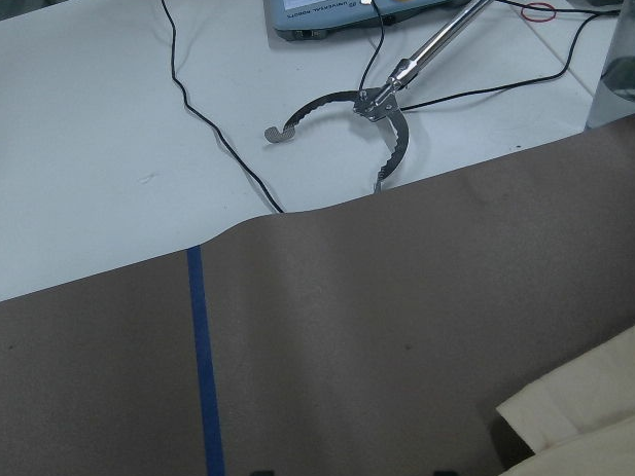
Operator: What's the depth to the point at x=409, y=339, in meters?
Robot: The range from the camera to the point at x=409, y=339 is 0.279 m.
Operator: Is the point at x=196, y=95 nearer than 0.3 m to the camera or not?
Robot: No
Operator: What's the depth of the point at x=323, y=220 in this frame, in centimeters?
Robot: The point at x=323, y=220 appears at a camera distance of 33.7 cm.
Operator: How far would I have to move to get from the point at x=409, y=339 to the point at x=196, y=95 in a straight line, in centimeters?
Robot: The straight-line distance between the point at x=409, y=339 and the point at x=196, y=95 is 46.7 cm.
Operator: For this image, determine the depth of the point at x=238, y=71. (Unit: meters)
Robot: From where the picture was taken, the point at x=238, y=71 is about 0.630 m away.
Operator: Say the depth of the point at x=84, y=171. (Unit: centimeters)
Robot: Measured from the camera, the point at x=84, y=171 is 56.9 cm away.
